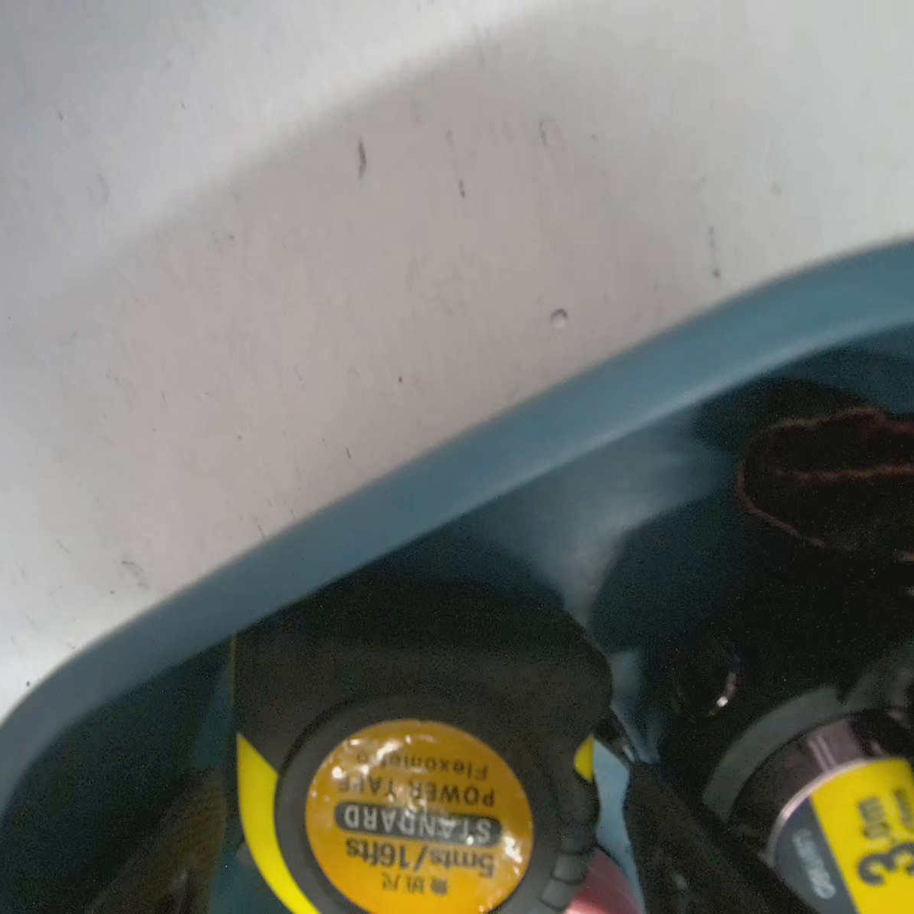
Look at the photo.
**The tape measure at (418, 808) or the yellow label at (881, 838): which one is nearer the fingertips? Tell me briefly.**
the tape measure

